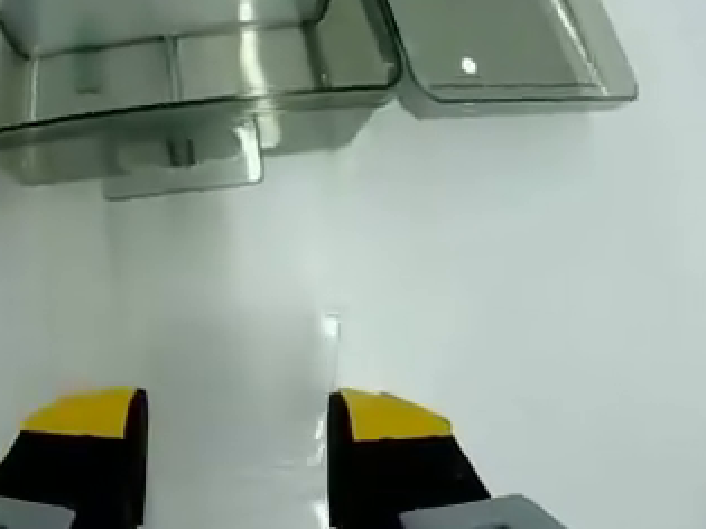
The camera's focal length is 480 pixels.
distance the plastic box at (171,113) to the spot at pixel (599,106): 15cm
viewer distance to the plastic box at (171,113): 10cm
real distance the spot at pixel (350,77) to the spot at pixel (480,34): 5cm
the spot at pixel (272,344) distance from viewpoint: 14cm
